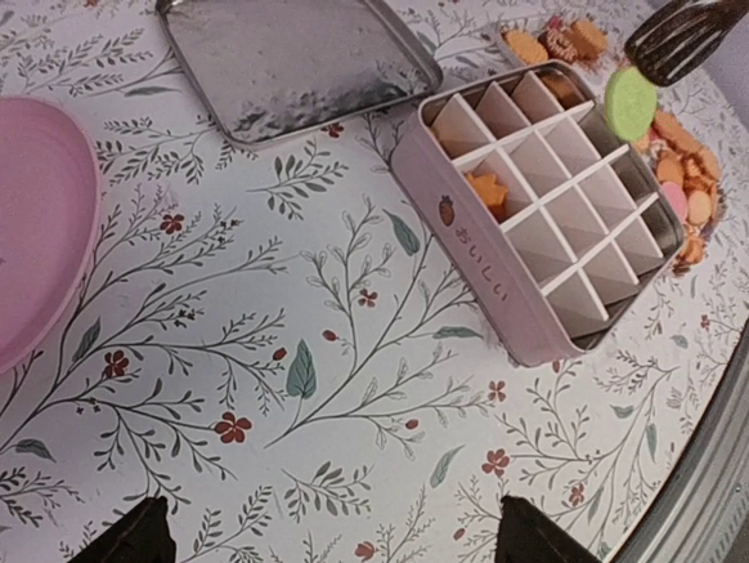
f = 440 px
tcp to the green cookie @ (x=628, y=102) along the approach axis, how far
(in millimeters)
157 millimeters
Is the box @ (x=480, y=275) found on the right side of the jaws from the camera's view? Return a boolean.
True
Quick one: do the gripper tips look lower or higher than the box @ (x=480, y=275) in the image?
Lower
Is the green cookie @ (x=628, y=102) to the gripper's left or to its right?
Right
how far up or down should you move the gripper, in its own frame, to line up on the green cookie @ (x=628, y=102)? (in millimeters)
107 millimeters up
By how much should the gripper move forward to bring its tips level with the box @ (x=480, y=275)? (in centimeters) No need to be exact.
18 centimeters
